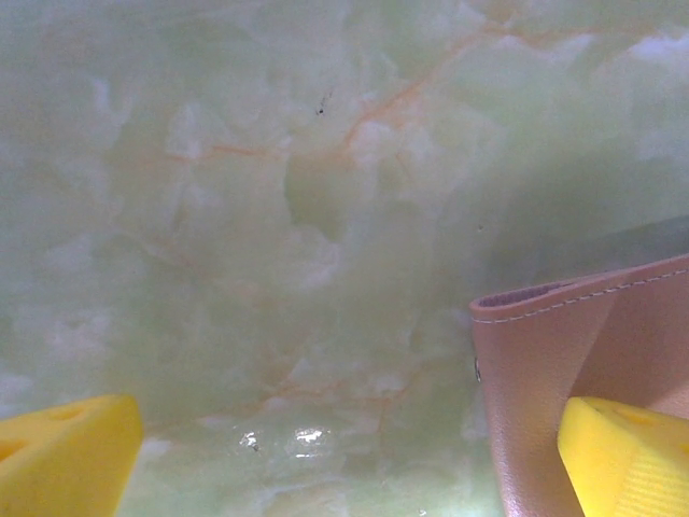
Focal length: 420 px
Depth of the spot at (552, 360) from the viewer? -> approximately 8.8 cm
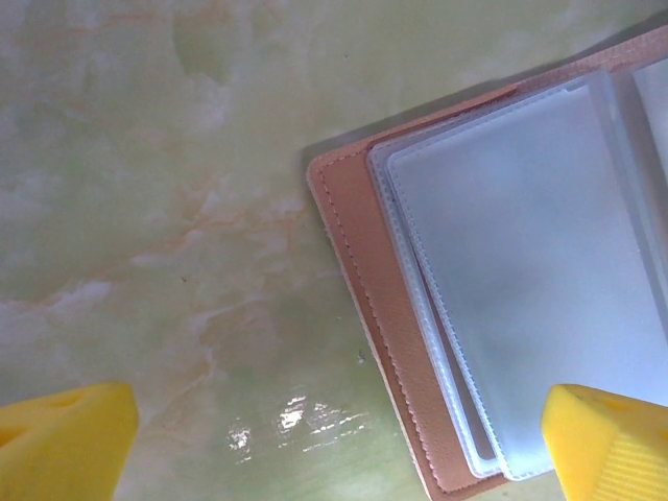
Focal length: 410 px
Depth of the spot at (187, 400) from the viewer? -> approximately 11.7 cm
